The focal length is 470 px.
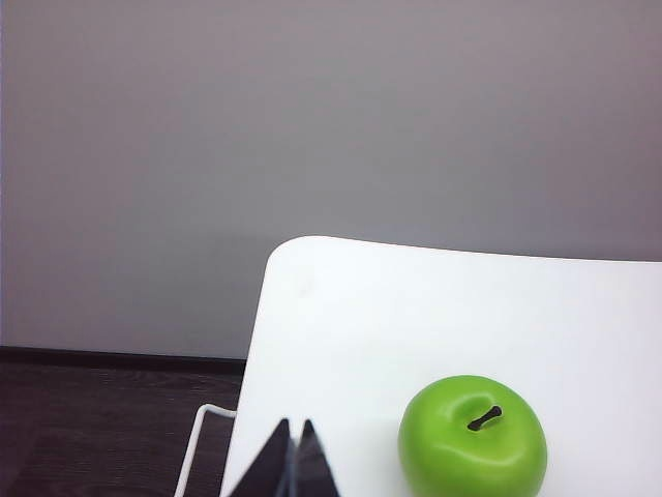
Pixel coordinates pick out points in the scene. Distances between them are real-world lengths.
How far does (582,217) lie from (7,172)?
1.054m

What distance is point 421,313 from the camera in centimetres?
41.3

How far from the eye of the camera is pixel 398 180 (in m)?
0.841

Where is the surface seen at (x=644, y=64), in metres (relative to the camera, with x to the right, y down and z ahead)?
(0.454, -0.275, 0.699)

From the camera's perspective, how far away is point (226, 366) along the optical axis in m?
1.200

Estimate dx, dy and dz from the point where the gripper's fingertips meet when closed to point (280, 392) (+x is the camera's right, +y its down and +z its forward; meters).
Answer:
(-0.034, 0.067, 0.249)

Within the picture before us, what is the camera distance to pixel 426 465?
24.6cm

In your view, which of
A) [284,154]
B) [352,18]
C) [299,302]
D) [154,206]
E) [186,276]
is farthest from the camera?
[186,276]

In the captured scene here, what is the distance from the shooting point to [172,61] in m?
0.723

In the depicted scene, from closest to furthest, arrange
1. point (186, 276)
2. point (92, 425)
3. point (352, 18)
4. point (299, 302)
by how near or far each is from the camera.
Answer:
1. point (299, 302)
2. point (352, 18)
3. point (186, 276)
4. point (92, 425)

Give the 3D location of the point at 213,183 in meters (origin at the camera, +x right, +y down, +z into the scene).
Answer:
(-0.230, -0.120, 0.857)

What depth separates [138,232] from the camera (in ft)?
3.058

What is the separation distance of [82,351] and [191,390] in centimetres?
28.9

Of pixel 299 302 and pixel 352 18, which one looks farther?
pixel 352 18

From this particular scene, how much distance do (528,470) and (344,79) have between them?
0.627 metres

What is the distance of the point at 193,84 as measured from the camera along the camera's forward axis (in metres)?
0.743

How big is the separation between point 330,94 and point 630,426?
599 millimetres

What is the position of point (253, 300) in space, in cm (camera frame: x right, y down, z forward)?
(-19.1, 11.4, 104.4)

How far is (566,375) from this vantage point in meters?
0.363

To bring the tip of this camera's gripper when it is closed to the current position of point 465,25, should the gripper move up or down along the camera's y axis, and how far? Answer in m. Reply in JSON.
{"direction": "up", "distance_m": 0.360}

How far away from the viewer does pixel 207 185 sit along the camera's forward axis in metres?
0.861

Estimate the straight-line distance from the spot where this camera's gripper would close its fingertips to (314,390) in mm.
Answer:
260

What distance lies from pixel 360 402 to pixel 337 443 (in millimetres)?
36

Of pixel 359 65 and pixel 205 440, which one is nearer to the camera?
pixel 359 65

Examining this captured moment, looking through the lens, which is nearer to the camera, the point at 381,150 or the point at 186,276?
the point at 381,150

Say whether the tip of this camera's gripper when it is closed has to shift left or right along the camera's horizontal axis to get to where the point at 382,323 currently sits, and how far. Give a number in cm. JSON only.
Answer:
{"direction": "right", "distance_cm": 4.6}

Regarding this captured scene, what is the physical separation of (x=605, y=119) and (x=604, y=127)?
15 millimetres
